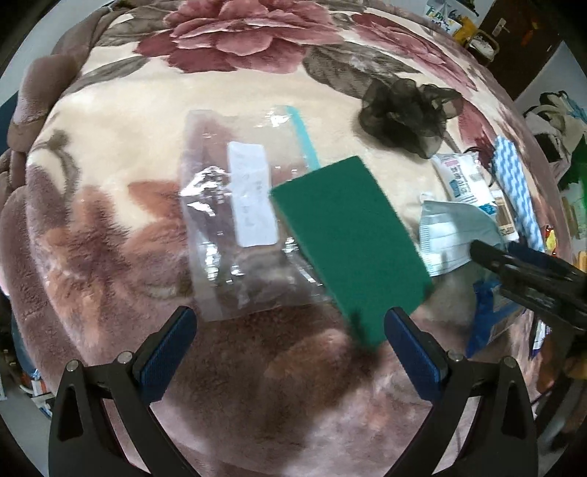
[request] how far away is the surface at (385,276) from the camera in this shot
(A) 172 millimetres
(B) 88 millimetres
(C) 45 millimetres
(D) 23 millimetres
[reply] A
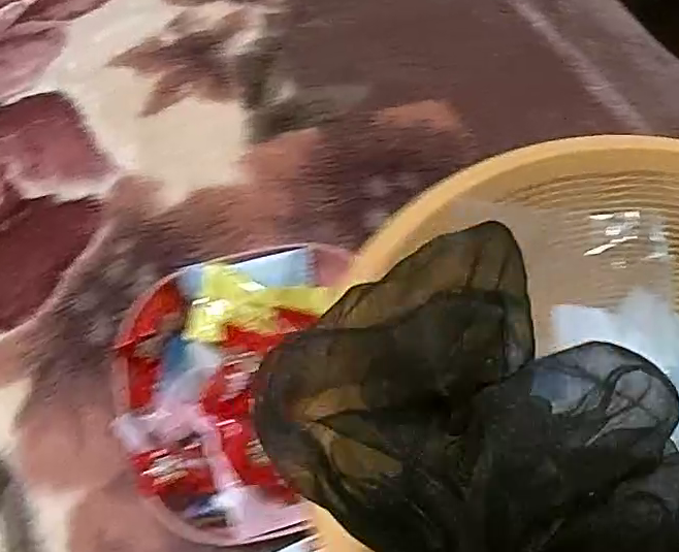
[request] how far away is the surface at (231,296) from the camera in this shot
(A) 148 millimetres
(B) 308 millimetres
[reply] B
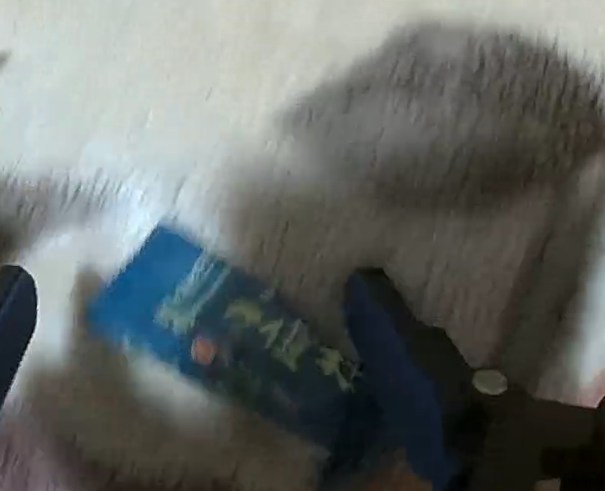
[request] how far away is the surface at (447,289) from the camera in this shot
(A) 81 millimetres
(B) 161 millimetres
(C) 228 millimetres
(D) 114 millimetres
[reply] D
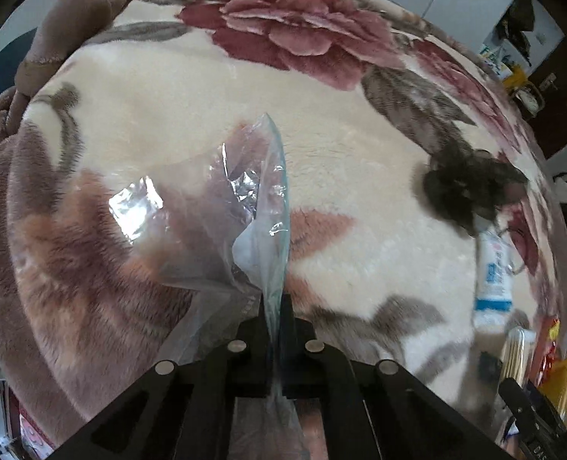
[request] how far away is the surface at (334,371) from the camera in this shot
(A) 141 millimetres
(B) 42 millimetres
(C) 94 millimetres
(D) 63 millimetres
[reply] D
